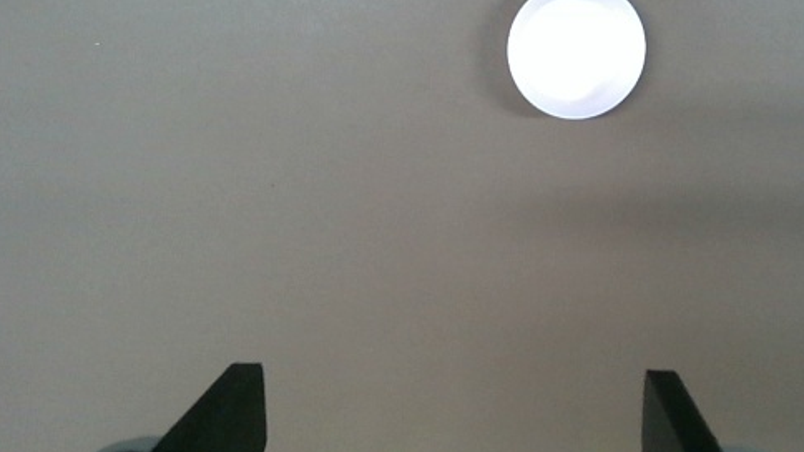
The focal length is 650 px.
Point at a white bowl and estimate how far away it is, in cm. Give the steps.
Location: (577, 39)
Edge pixels: (527, 98), (626, 0)
Size in pixels = sqrt((626 - 527)^2 + (98 - 0)^2) = 139 px
Real size ≈ 12.3 cm
Distance from the camera = focal length * real size / size in pixels = 650 * 12.3 / 139 = 57.5 cm
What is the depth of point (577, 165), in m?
0.619
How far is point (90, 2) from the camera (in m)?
0.590
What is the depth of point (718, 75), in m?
0.603
